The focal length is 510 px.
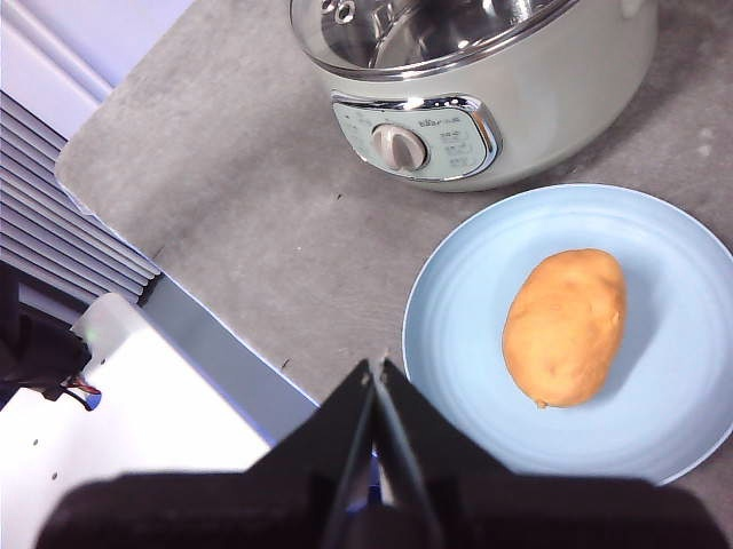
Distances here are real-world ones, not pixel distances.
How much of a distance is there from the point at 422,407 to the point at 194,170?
53.6 cm

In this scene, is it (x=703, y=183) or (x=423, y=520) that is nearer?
(x=423, y=520)

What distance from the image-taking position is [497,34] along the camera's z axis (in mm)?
286

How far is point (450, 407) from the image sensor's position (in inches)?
13.06

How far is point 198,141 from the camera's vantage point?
598 millimetres

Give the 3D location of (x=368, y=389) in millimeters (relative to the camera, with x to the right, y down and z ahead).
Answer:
(-2, 25, 111)

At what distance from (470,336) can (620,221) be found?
124 millimetres

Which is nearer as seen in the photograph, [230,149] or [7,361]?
[7,361]

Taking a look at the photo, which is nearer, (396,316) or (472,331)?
(472,331)

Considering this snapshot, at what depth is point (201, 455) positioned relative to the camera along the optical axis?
1.329 feet

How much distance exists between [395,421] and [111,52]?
4.921 feet

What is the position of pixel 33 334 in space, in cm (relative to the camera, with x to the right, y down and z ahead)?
(-29.5, 5.3, 44.8)

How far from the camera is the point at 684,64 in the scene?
0.384 meters

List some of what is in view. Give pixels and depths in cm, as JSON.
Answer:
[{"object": "potato", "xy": [565, 327], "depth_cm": 27.4}, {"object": "steamer", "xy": [573, 102], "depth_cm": 32.4}, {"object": "plate", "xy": [459, 333], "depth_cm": 35.5}]

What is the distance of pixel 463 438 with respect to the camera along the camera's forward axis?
0.298 ft

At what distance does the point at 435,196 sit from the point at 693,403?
0.758 ft

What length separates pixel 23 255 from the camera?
1346mm

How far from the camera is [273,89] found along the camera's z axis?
58.5 cm
